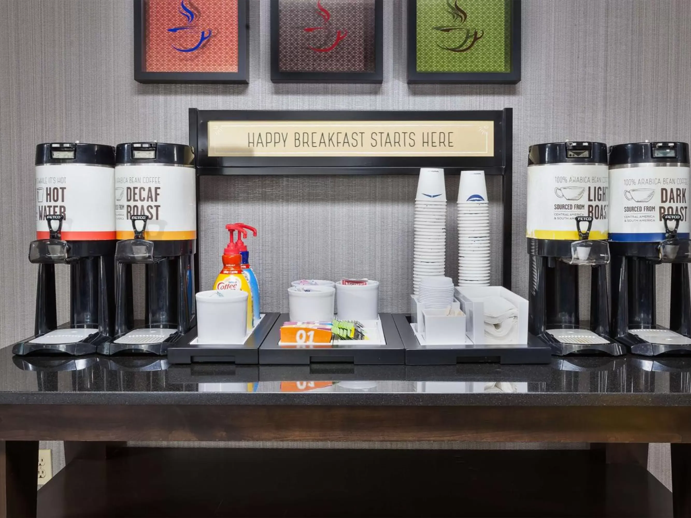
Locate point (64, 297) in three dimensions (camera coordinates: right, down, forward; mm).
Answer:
(-805, 110, 1593)

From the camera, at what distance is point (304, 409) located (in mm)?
973

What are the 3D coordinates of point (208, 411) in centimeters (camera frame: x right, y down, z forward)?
(-24, 27, 97)

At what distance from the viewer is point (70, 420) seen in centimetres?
97

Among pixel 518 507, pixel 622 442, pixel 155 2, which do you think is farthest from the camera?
pixel 155 2

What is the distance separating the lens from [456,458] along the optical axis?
1.44 m

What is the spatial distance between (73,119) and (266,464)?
1.08m

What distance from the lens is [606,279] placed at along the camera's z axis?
1.29 m

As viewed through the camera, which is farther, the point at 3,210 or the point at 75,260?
the point at 3,210

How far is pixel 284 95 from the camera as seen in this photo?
1.55 m

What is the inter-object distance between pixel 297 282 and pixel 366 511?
0.57m

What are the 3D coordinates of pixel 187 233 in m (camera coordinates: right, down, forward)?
(-0.37, -0.06, 1.29)

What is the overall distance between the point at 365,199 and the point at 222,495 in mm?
836

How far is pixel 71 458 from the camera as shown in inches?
56.8

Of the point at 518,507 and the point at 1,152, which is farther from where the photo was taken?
the point at 1,152

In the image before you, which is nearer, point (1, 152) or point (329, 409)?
point (329, 409)

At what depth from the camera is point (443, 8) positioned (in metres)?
1.51

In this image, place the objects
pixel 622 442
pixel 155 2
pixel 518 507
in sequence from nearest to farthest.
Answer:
pixel 622 442 → pixel 518 507 → pixel 155 2

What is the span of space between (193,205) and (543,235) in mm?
816

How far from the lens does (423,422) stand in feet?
3.19

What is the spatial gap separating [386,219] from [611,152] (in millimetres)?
589

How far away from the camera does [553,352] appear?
3.89ft

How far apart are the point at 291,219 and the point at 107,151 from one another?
50 centimetres
